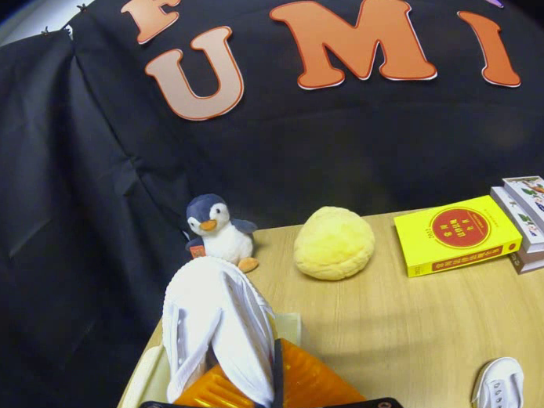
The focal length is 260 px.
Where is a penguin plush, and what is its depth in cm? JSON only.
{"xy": [226, 234], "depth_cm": 56.2}
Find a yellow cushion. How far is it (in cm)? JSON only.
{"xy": [334, 242], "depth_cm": 44.5}
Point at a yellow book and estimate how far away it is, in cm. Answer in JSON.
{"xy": [459, 234], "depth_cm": 41.4}
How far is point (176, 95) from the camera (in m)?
0.618
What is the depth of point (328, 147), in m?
0.627
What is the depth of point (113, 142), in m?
0.730
